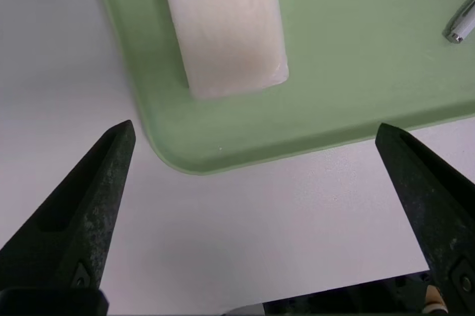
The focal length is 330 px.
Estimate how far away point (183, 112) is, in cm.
22.3
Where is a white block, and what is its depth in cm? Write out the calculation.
Location: (224, 23)
Edge pixels: (175, 30), (280, 14)
Apparent size = √((280 - 175)² + (30 - 14)²) = 106 px
Physical size ≈ 5.9 cm
Depth = focal length × physical size / apparent size = 330 × 5.9 / 106 = 18.4 cm
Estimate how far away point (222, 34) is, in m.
0.18
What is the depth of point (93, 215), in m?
0.08
